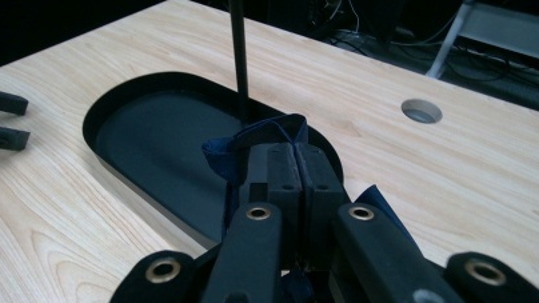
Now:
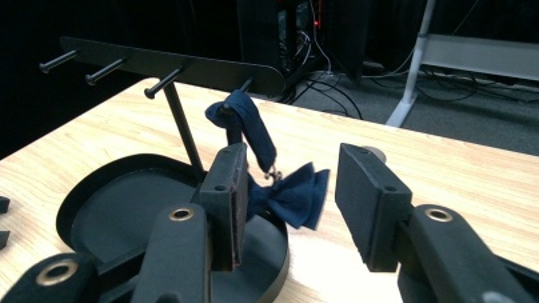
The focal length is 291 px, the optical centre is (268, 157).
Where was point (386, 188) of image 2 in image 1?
on the gripper
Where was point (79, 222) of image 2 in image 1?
[104, 135]
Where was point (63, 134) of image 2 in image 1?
[83, 43]
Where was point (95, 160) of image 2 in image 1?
[119, 74]
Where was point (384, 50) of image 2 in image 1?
[419, 16]
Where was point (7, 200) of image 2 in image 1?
[25, 102]
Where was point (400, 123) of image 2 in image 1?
hidden
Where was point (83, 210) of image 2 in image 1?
[108, 123]
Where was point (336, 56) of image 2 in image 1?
[367, 16]
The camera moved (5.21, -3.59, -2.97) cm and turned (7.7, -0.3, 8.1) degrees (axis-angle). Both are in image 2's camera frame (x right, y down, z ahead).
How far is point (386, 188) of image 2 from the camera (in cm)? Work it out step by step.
Same point in image 1: it moves with the camera, so can't triangulate
Depth by eye ≈ 7.5 cm
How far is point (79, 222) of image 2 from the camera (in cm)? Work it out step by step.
Same point in image 1: (104, 135)
Lens distortion: small
Corrected for the turn = (104, 135) rotated by (-7.7, 0.3, -8.1) degrees = (107, 197)
Disparity in x = 107 - 79 = 28 px
Pixels from centre = 107 - 268 = -161 px
Depth = (focal length · move right - pixels from centre · move ahead) / disparity = (291 · 5.21 - (-161) · (-2.97)) / 28 = (1516.11 - 478.17) / 28 = 1037.94 / 28 = 37.1 cm
